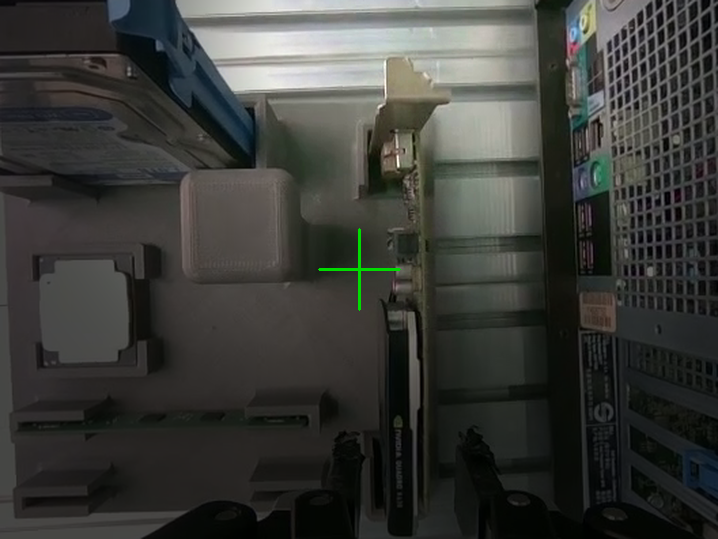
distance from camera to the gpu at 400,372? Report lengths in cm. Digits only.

19.9

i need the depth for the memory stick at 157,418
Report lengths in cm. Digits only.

26.1

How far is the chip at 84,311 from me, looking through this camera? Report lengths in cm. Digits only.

26.2

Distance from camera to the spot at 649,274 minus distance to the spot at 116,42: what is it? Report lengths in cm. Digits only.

6.7

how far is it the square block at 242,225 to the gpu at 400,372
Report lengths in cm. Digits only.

9.2

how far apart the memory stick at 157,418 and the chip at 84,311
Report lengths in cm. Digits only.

6.2

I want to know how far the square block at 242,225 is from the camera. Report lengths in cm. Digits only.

13.6

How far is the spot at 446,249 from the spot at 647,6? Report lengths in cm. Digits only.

13.7

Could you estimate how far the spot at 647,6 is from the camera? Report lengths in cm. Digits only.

19.0

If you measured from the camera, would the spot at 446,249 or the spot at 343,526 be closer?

spot at 343,526

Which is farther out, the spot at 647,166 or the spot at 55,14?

spot at 647,166

